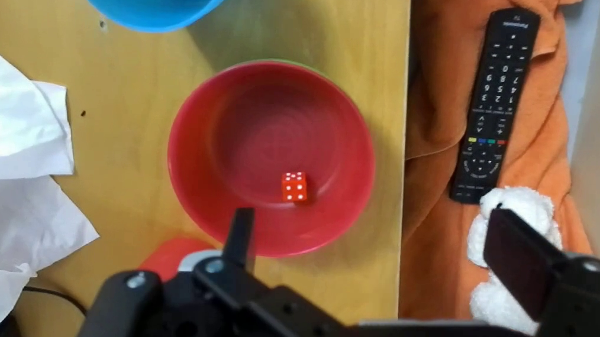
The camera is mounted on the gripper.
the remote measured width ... 52 mm
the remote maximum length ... 213 mm
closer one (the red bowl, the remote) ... the red bowl
